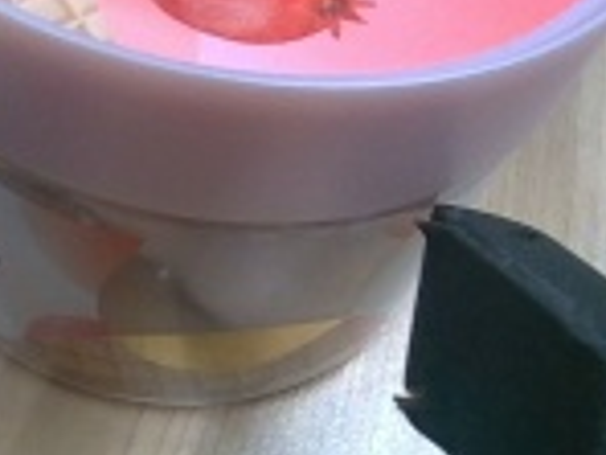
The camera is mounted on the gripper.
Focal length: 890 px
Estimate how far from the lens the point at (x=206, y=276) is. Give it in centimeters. approx. 10.1 cm
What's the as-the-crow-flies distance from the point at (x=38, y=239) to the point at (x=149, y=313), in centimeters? approx. 1.7 cm
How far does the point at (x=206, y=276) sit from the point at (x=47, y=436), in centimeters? approx. 4.3 cm
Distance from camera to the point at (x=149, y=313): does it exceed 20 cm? no
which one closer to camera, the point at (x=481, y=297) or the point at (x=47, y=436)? the point at (x=481, y=297)
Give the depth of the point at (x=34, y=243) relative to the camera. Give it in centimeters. approx. 10.0 cm
